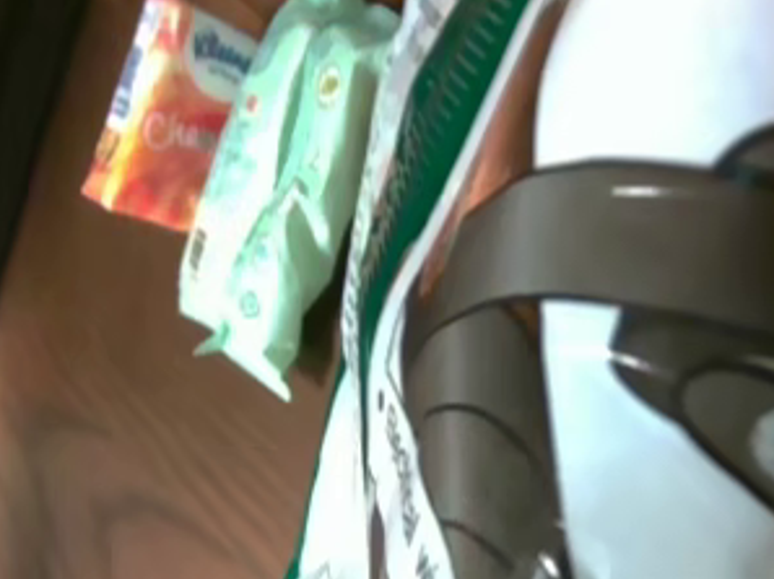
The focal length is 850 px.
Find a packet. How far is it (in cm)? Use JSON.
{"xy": [193, 50], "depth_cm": 27.9}
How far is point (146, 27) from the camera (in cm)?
27.6
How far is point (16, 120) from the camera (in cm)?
44.1
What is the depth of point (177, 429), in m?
0.335
